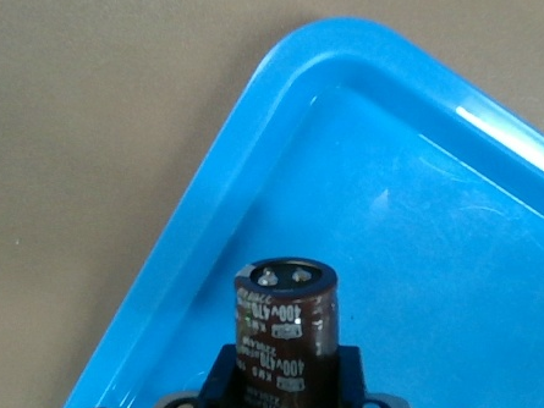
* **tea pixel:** no tea visible
